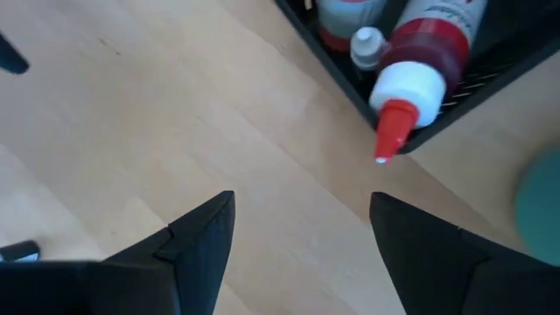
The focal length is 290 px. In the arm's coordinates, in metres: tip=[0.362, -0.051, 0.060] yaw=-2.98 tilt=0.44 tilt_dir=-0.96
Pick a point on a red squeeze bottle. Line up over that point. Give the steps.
Red squeeze bottle: pixel (424, 57)
Spot straight below the gripper: (318, 189)
Gap right in the image ~ 0.047 m
Gap up in the image ~ 0.059 m
Image right, in the arm's axes = (cos(yaw), sin(yaw)) = (cos(-2.98), sin(-2.98)) = (-0.987, -0.161)
Image up, in the arm's axes = (-sin(yaw), cos(yaw)) = (0.161, -0.987)
Move = gap right * image right + gap up * image up = 0.047 * (-0.987, -0.161) + 0.059 * (0.161, -0.987) = (-0.037, -0.066) m
Goal = tip + move = (0.362, -0.051) + (-0.037, -0.066) = (0.325, -0.117) m
Length of the move = sqrt((-0.037)**2 + (-0.066)**2) = 0.076 m
Already lined up (within 0.02 m)? 0.076 >= 0.02, so no
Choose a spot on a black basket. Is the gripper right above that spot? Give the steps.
Black basket: pixel (506, 29)
Spot straight below the gripper: (318, 189)
Gap right in the image ~ 0.108 m
Gap up in the image ~ 0.094 m
Image right, in the arm's axes = (cos(yaw), sin(yaw)) = (cos(-2.98), sin(-2.98)) = (-0.987, -0.161)
Image up, in the arm's axes = (-sin(yaw), cos(yaw)) = (0.161, -0.987)
Move = gap right * image right + gap up * image up = 0.108 * (-0.987, -0.161) + 0.094 * (0.161, -0.987) = (-0.091, -0.110) m
Goal = tip + move = (0.362, -0.051) + (-0.091, -0.110) = (0.271, -0.161) m
Length of the move = sqrt((-0.091)**2 + (-0.110)**2) = 0.143 m
Lined up (within 0.02 m)? 0.143 >= 0.02, so no
